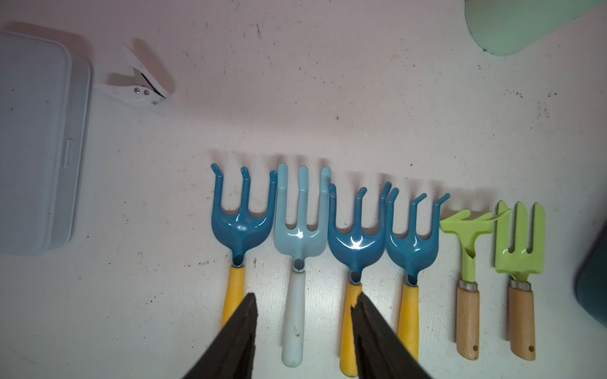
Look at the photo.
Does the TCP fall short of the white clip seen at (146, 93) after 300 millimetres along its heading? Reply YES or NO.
NO

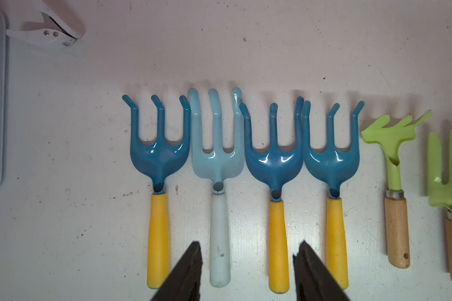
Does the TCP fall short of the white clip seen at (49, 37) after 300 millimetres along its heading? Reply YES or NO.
NO

